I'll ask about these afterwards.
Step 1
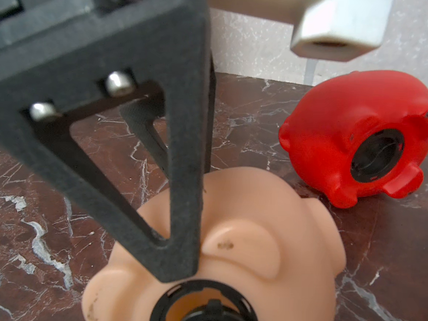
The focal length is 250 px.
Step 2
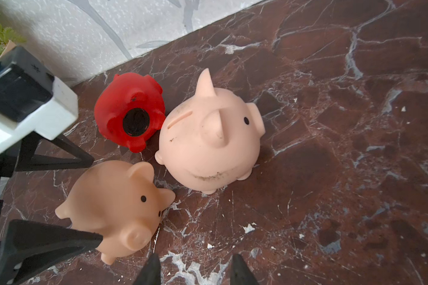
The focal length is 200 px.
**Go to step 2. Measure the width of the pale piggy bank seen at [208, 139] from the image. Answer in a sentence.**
The real width of the pale piggy bank seen at [208, 139] is roughly 10.4 cm.

